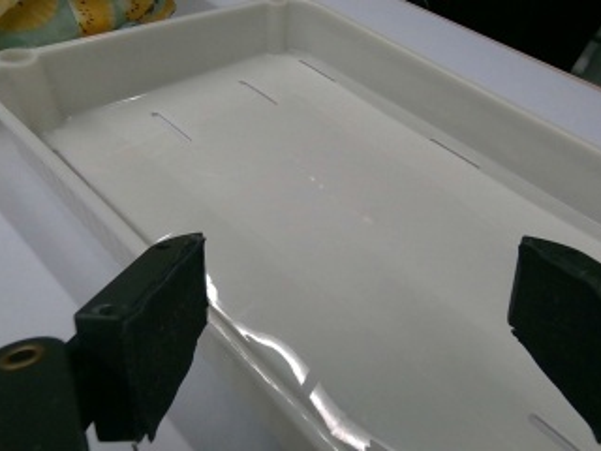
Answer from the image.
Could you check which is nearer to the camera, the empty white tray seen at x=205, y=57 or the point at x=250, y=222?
The point at x=250, y=222.
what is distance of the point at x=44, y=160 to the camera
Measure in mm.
Looks like 150mm.
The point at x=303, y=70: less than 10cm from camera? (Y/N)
N
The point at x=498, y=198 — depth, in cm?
Roughly 22.3cm.
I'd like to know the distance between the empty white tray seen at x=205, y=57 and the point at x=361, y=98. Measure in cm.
Close to 10.6cm.
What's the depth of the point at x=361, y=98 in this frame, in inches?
It's roughly 10.9in from the lens.
